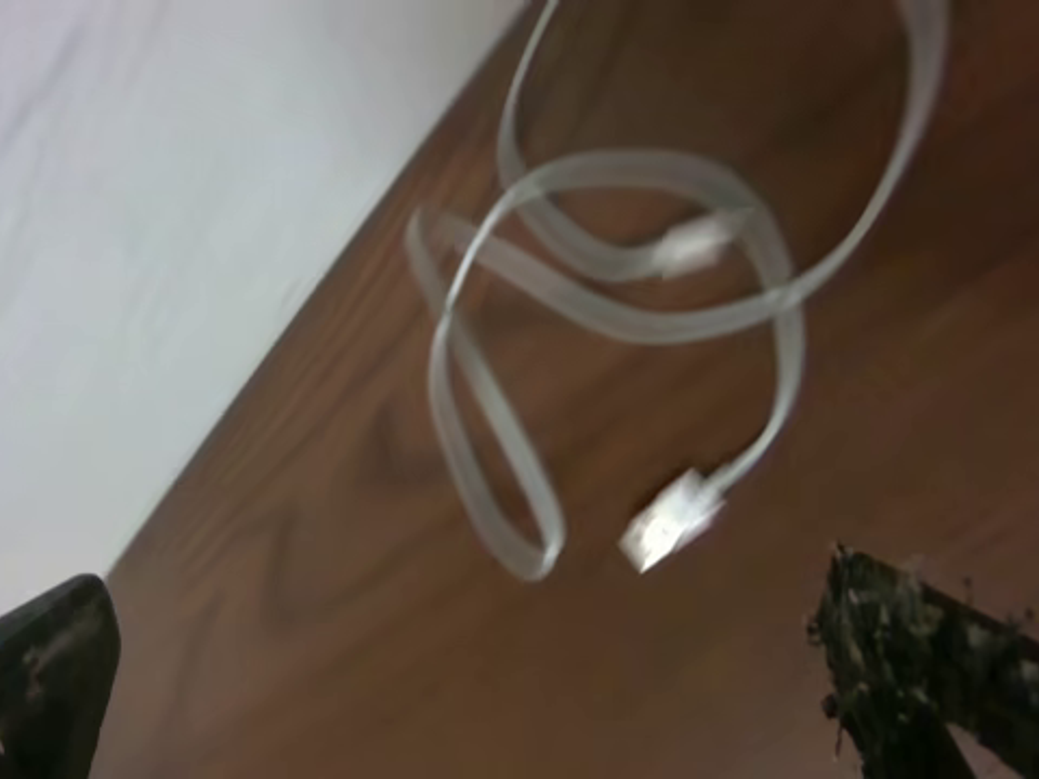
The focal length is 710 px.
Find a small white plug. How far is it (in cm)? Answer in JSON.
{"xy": [674, 520], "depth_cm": 20.6}
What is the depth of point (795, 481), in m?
0.188
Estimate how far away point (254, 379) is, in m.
0.330
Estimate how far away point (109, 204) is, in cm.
22.5
